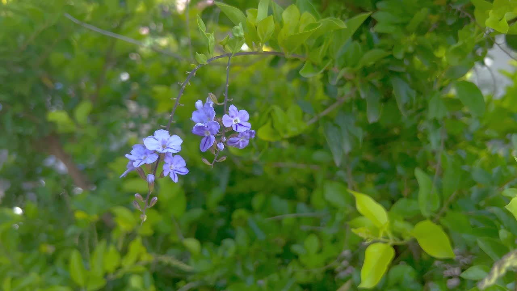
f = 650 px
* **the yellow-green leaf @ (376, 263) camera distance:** 0.285m
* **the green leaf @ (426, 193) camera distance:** 0.314m
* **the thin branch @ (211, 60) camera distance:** 0.262m
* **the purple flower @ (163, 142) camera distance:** 0.265m
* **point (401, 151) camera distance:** 0.401m
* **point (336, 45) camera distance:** 0.309m
